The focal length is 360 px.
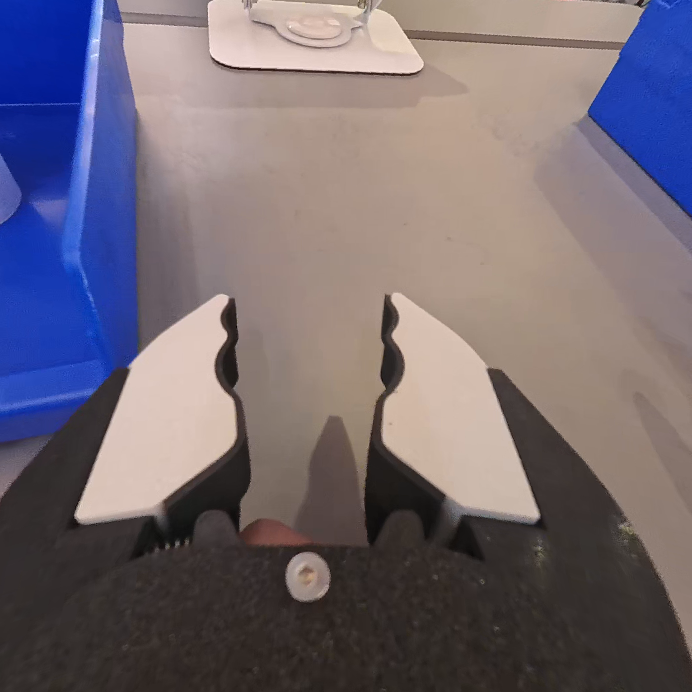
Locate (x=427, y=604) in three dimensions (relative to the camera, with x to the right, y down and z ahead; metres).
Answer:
(0.010, 0.032, 0.050)

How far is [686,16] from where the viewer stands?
0.291 m

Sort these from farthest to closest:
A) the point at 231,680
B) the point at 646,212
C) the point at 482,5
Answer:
the point at 482,5, the point at 646,212, the point at 231,680

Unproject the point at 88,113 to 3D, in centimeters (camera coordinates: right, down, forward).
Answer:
(-8.7, -7.9, 10.9)

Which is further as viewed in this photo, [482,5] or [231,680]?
[482,5]

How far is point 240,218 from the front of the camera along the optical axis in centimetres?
23.5

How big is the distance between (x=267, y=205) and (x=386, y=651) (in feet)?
0.819

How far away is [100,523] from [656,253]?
371mm

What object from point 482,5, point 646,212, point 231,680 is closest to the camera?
point 231,680

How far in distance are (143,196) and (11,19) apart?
0.493ft

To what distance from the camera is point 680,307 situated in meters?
0.266

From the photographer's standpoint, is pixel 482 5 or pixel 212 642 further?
pixel 482 5

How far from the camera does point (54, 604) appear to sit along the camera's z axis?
1.91 inches

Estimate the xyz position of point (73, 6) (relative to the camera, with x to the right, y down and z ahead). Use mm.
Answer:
(-187, -233, 216)

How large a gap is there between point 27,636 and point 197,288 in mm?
179

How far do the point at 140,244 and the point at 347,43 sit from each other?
346mm

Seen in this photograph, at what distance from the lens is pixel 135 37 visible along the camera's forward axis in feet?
1.079

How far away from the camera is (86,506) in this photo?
0.059 metres

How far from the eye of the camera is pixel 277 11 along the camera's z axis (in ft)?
1.257

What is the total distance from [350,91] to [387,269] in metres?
0.225

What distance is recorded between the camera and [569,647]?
0.158 feet

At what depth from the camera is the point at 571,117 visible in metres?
0.382

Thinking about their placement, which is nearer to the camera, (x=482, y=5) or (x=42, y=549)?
(x=42, y=549)
